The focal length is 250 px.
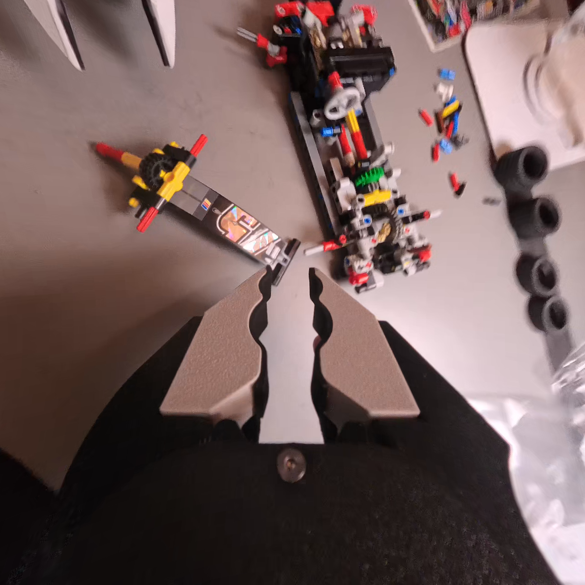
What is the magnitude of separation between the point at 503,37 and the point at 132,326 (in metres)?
0.470

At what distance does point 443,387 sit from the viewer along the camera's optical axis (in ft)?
0.228

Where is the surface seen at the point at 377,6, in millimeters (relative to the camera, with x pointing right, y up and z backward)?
(79, 267, -230)

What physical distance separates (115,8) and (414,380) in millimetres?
285

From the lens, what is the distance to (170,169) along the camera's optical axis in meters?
0.147

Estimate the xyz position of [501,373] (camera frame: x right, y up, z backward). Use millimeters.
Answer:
(213, -82, -250)

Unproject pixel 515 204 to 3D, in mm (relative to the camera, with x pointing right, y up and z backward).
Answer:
(244, 96, -268)

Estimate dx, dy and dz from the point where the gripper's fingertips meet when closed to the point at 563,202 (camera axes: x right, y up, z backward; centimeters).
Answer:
(32.2, 9.3, -13.9)

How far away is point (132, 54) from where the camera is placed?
169 millimetres

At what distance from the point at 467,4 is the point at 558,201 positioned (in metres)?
0.240

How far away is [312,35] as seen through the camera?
0.564 feet

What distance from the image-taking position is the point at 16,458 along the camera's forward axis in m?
0.143

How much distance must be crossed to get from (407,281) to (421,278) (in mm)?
16

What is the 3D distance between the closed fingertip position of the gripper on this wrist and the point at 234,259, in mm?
54

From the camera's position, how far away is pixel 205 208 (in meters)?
0.158

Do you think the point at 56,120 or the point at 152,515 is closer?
the point at 152,515

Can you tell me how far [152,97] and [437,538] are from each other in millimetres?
252

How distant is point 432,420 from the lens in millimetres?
61

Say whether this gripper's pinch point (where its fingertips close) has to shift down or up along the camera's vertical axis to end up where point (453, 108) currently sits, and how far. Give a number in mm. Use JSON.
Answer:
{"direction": "up", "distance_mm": 170}

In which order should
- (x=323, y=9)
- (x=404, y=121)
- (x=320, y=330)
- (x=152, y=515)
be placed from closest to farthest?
(x=152, y=515) → (x=320, y=330) → (x=323, y=9) → (x=404, y=121)

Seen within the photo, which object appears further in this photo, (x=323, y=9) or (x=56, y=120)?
(x=323, y=9)

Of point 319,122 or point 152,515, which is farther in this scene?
point 319,122

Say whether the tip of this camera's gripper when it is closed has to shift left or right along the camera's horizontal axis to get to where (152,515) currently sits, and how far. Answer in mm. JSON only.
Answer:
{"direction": "left", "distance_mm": 24}

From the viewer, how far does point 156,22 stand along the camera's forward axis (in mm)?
131

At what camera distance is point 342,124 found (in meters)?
0.207

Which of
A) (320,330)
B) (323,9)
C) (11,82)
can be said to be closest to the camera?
(320,330)

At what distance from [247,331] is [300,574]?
0.199ft
